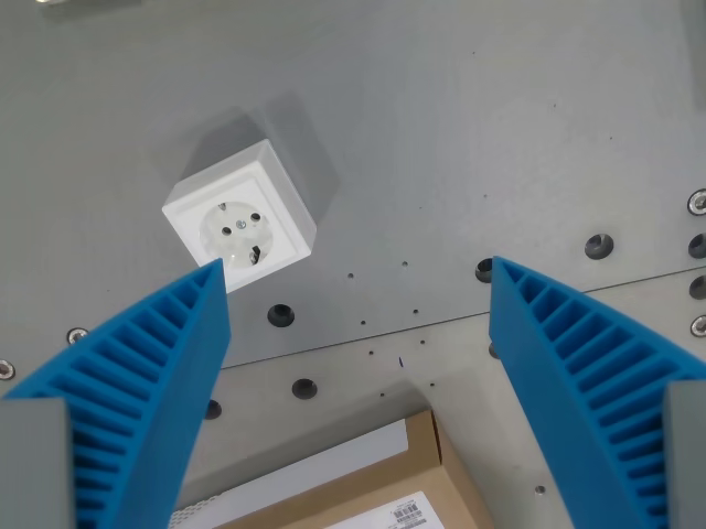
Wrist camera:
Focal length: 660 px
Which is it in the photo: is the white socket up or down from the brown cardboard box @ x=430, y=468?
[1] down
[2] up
2
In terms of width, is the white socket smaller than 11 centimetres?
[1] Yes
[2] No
1
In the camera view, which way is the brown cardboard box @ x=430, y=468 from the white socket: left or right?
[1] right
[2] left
1
